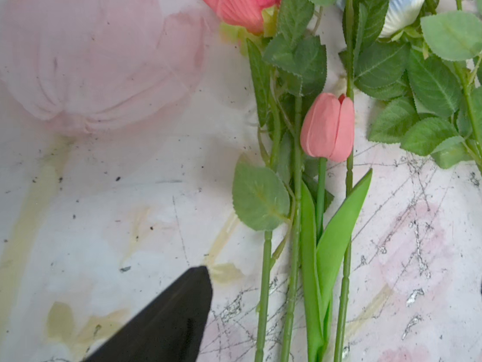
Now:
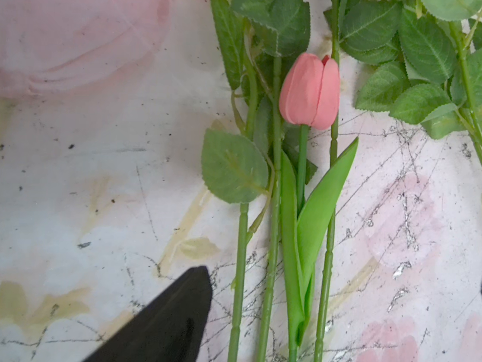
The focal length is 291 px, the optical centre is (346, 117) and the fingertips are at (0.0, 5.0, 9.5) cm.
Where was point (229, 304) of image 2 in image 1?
[252, 328]
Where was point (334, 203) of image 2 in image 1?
[350, 231]
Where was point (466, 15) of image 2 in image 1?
[469, 56]
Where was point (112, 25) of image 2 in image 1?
[156, 71]
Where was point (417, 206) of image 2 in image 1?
[428, 234]
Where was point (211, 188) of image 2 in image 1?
[241, 217]
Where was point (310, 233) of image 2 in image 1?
[328, 259]
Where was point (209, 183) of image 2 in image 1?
[239, 212]
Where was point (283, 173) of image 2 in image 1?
[303, 202]
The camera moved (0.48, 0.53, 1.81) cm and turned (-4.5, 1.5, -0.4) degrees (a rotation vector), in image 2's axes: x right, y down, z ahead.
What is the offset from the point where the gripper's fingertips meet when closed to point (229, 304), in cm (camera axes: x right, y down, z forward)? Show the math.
Same point in image 1: (252, 328)
Lens distortion: small
Corrected for the turn = (252, 328) rotated by (4.5, -1.5, 0.4) degrees = (247, 296)
Shift in x = 247 − 229 = 18 px
Pixels from centre = 247 − 346 = -99 px
Depth = (focal length × move right − pixels from centre × move ahead) / shift = (291 × 0.48 − (-99) × 1.81) / 18 = (139.68 − (-179.19)) / 18 = 318.87 / 18 = 17.7 cm
Right of the camera ≈ -7.1 cm
Down from the camera ≈ 10.6 cm
Offset = (right, down, depth) − fingertips = (-7.1, 10.6, 17.7) − (0.0, 5.0, 9.5) = (-7.1, 5.6, 8.2) cm
Would closing now pinch that exact spot? no
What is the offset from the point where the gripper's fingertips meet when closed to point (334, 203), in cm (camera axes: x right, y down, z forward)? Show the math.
Same point in image 1: (350, 231)
Lens distortion: small
Corrected for the turn = (350, 231) rotated by (4.5, -1.5, 0.4) degrees = (342, 205)
Shift in x = 342 − 334 = 8 px, too small to triangulate
Estimated depth ≈ 18.3 cm
Right of the camera ≈ -0.7 cm
Down from the camera ≈ 5.1 cm
Offset = (right, down, depth) − fingertips = (-0.7, 5.1, 18.3) − (0.0, 5.0, 9.5) = (-0.7, 0.1, 8.8) cm
Would closing now pinch that exact spot? no
